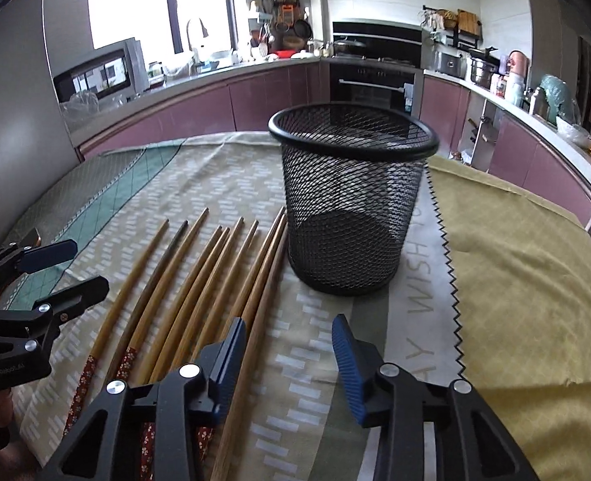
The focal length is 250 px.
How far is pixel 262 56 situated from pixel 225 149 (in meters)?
2.168

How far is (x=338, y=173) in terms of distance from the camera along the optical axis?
0.337 ft

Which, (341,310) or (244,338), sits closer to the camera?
(244,338)

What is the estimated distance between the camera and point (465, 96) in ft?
4.720

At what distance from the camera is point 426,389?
2.56 inches

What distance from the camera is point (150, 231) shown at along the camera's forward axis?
0.709 ft

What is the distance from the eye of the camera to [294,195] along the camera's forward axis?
0.130 meters

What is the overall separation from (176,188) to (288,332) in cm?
21.9

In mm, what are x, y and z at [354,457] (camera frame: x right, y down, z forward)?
(29, 101, 84)

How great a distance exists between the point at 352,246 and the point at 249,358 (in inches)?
3.24

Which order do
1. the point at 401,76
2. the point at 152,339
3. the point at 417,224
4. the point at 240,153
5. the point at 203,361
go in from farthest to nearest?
the point at 401,76 → the point at 240,153 → the point at 417,224 → the point at 152,339 → the point at 203,361

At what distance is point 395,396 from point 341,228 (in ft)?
0.272

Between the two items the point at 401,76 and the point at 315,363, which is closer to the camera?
the point at 315,363

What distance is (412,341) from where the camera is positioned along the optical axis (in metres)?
0.128

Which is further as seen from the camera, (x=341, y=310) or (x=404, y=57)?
(x=404, y=57)

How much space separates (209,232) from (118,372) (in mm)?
136

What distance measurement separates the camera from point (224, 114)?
3.319ft

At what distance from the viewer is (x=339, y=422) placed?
0.099 metres

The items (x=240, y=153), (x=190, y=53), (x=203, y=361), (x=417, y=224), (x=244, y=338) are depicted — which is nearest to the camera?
(x=203, y=361)

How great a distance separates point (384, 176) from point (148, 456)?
17.6 centimetres

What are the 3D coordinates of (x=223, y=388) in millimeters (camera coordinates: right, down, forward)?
(-24, 49, 72)

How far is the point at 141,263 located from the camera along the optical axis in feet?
0.601

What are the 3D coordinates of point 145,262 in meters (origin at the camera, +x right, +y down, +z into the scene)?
(-0.126, 0.016, 0.187)
